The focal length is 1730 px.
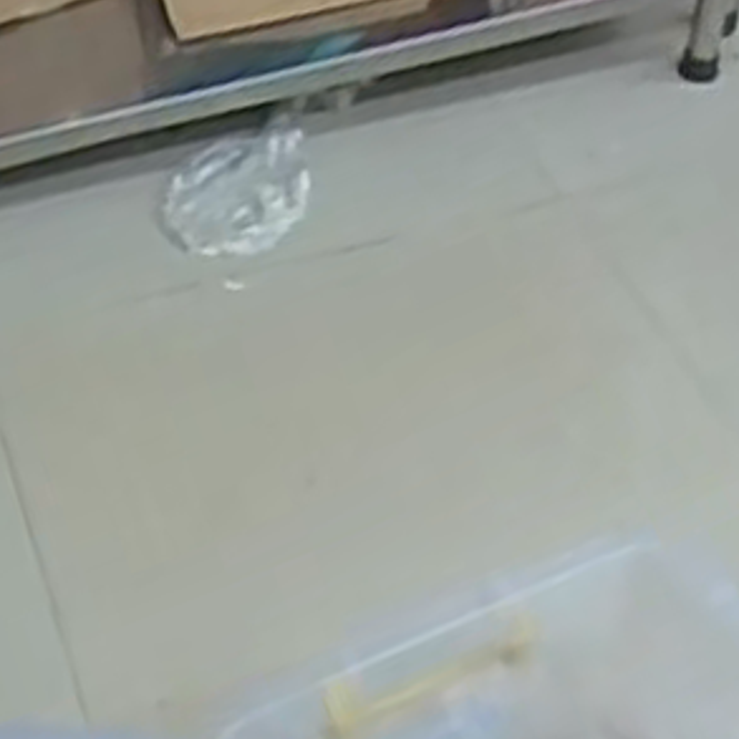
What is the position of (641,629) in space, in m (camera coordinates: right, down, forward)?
(0.180, 0.172, 1.182)

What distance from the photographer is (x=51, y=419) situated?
1.58 metres

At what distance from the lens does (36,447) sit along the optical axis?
1553 millimetres

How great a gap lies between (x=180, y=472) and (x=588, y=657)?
1.554 ft

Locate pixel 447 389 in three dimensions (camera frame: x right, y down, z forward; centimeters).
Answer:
(7.2, 1.8, 162.1)

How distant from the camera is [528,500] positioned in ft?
5.16

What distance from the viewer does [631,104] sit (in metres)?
2.00

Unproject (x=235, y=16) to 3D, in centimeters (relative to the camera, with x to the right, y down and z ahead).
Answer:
(-14.5, -38.5, 186.9)

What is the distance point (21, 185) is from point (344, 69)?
42.1 cm

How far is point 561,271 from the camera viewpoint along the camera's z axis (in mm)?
1884

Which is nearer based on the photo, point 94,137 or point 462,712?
point 462,712

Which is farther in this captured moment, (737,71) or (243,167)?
(737,71)

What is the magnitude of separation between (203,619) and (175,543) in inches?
3.75

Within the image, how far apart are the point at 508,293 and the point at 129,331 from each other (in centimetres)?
38.1

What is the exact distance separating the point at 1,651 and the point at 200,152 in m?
0.65

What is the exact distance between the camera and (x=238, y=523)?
1508 mm

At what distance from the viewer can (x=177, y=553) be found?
1473 millimetres

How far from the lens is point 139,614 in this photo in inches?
55.81

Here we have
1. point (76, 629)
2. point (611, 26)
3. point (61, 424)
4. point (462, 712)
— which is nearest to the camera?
point (462, 712)

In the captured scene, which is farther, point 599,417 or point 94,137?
point 94,137

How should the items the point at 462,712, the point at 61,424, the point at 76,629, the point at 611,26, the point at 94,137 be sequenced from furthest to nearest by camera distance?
1. the point at 611,26
2. the point at 94,137
3. the point at 61,424
4. the point at 76,629
5. the point at 462,712

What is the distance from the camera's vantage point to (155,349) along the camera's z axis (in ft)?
5.47

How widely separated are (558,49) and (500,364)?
52.8 centimetres
